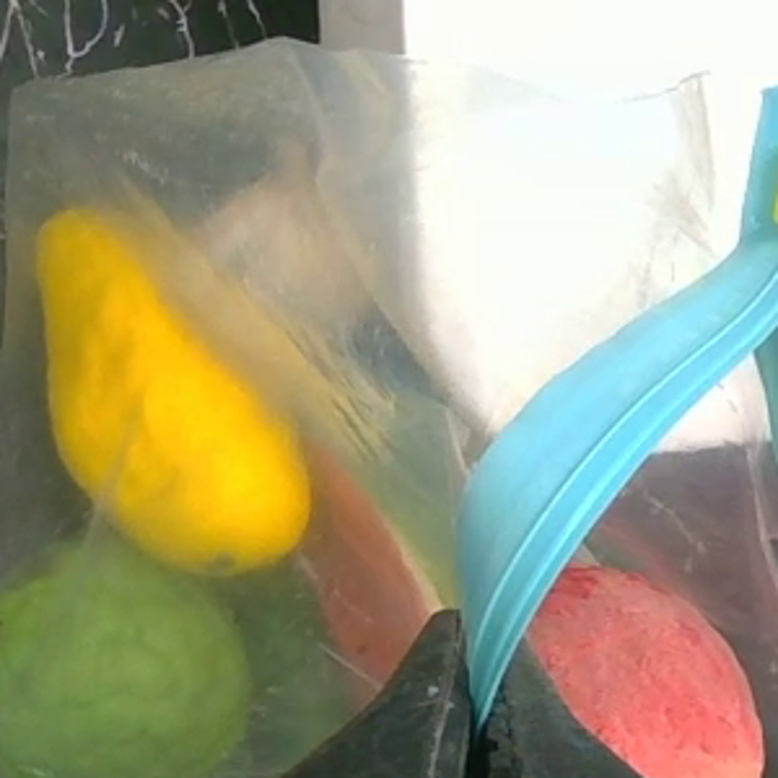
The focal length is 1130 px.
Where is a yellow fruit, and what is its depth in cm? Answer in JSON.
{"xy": [172, 444], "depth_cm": 27.5}
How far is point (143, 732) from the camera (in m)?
0.279
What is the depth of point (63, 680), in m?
0.278
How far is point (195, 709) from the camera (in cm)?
27.9
